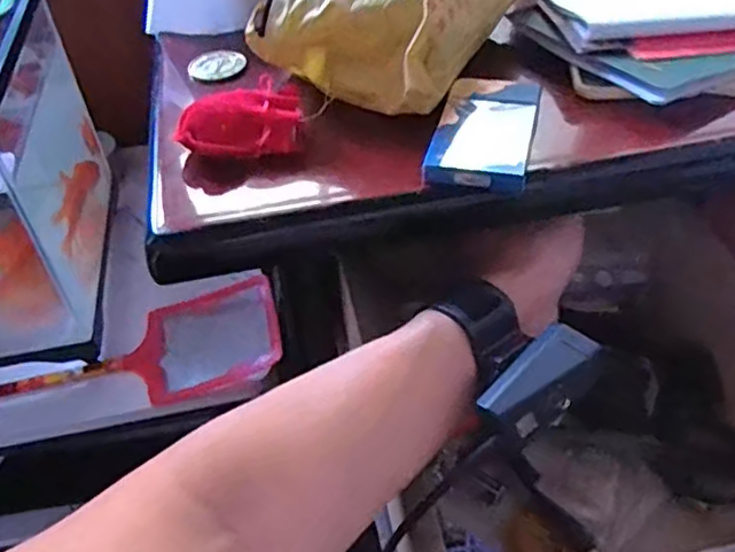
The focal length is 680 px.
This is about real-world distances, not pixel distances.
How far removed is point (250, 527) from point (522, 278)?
21.6 cm

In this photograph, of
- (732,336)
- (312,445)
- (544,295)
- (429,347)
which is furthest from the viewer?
(732,336)

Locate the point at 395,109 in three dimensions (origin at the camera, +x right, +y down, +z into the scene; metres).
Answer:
(0.017, -0.103, 0.425)

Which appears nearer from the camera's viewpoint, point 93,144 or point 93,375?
point 93,375

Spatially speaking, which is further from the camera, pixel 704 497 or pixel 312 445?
pixel 704 497

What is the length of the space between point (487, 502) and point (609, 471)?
8.3 cm

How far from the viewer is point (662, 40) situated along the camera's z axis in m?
0.45

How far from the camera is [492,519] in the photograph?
0.46m

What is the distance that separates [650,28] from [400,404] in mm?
309

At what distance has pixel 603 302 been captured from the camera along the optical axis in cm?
53.7

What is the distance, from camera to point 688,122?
453 millimetres

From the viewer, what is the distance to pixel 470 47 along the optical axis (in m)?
0.45

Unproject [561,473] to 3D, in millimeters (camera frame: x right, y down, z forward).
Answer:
(128, 130, 464)

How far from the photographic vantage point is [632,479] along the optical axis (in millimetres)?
466

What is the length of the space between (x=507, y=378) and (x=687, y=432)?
7.75 inches

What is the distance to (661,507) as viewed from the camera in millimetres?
452

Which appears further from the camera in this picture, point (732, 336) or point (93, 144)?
point (93, 144)

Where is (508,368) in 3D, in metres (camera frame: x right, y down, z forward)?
(0.073, 0.048, 0.361)

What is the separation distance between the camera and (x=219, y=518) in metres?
0.26

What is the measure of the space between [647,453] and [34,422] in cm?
58.7

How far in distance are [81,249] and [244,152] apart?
0.43 m

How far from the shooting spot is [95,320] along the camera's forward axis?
74.2cm

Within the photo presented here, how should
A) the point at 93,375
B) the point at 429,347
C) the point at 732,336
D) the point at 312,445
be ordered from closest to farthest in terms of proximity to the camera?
1. the point at 312,445
2. the point at 429,347
3. the point at 732,336
4. the point at 93,375
